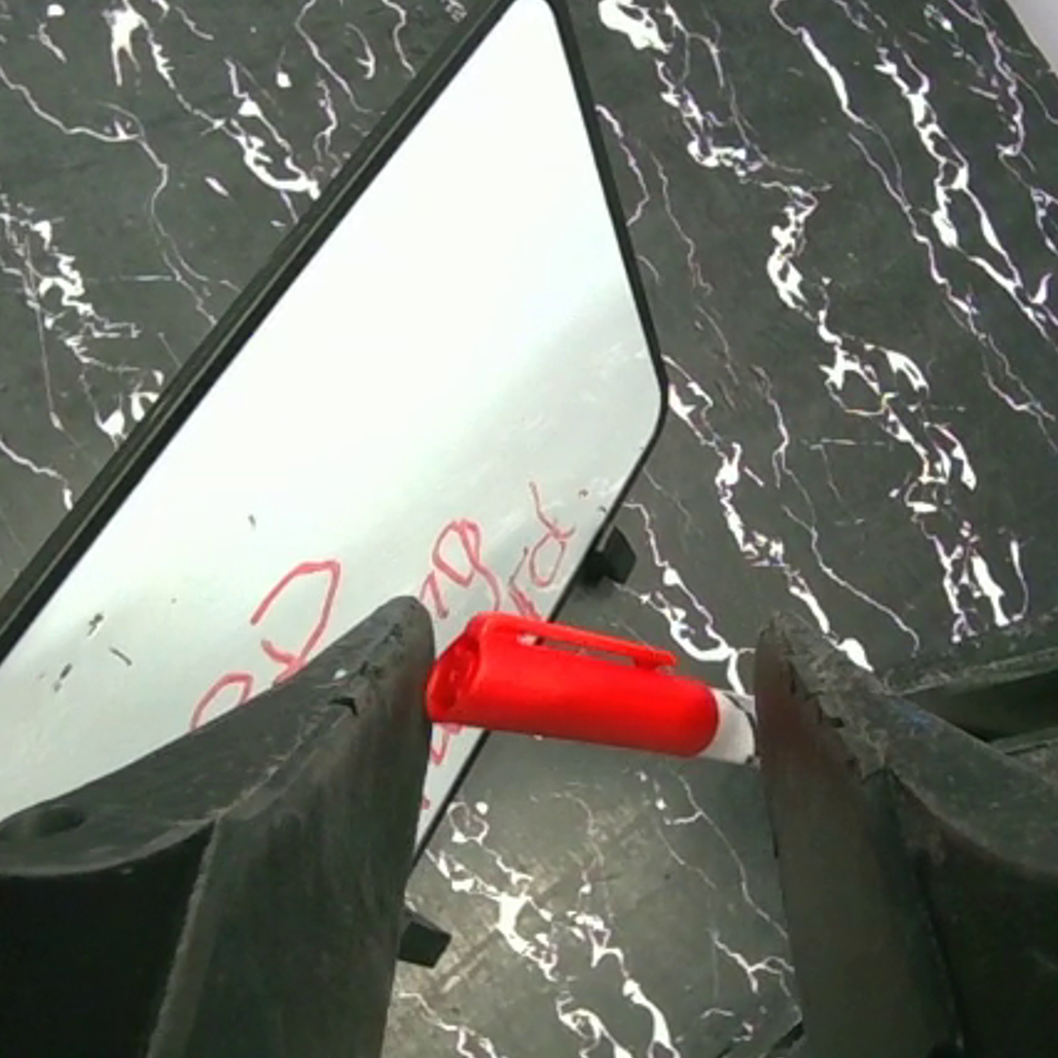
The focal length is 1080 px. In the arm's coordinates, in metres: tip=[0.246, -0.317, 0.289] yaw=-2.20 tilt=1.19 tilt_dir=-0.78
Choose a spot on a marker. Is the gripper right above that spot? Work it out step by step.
Marker: pixel (542, 679)
Where the gripper would land: (589, 629)
Gap right in the image: about -0.009 m
Gap up in the image: about -0.008 m
Image right, in the arm's axes = (cos(yaw), sin(yaw)) = (cos(-2.20), sin(-2.20)) = (-0.589, -0.808)
Image up, in the arm's axes = (-sin(yaw), cos(yaw)) = (0.808, -0.589)
Move = gap right * image right + gap up * image up = -0.009 * (-0.589, -0.808) + (-0.008) * (0.808, -0.589) = (-0.001, 0.012) m
Goal = tip + move = (0.246, -0.317) + (-0.001, 0.012) = (0.245, -0.305) m
Length of the move = sqrt((-0.001)^2 + 0.012^2) = 0.012 m
Lined up (within 0.02 m)? 0.012 < 0.02, so yes
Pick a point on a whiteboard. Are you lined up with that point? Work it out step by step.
Whiteboard: pixel (396, 453)
Where the gripper would land: (589, 629)
Gap right in the image: about -0.007 m
Gap up in the image: about 0.068 m
Image right, in the arm's axes = (cos(yaw), sin(yaw)) = (cos(-2.20), sin(-2.20)) = (-0.589, -0.808)
Image up, in the arm's axes = (-sin(yaw), cos(yaw)) = (0.808, -0.589)
Move = gap right * image right + gap up * image up = -0.007 * (-0.589, -0.808) + 0.068 * (0.808, -0.589) = (0.059, -0.034) m
Goal = tip + move = (0.246, -0.317) + (0.059, -0.034) = (0.305, -0.351) m
Length of the move = sqrt(0.059^2 + (-0.034)^2) = 0.068 m
Lined up (within 0.02 m)? 0.068 >= 0.02, so no
